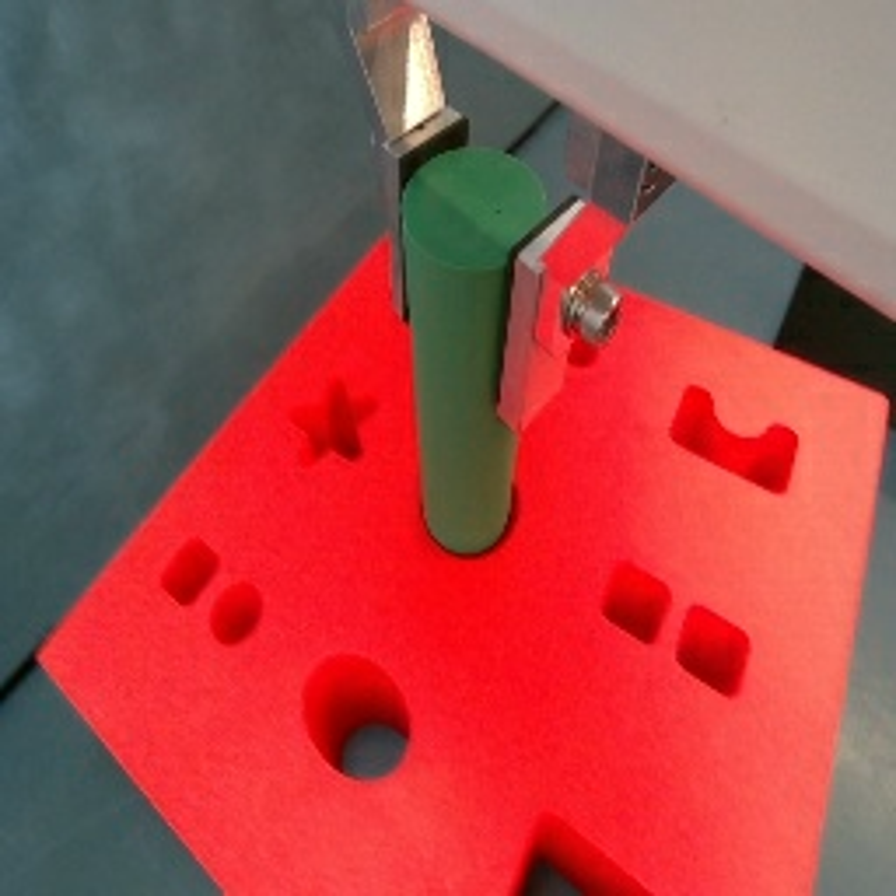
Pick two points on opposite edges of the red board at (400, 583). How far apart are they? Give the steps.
Actual size ≈ 24.7 cm
Endpoints: (129, 540), (848, 656)
Apparent size = √((848 − 129)² + (656 − 540)²) = 728 px
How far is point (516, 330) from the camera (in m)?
0.120
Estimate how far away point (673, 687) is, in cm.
16.3
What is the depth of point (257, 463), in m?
0.222
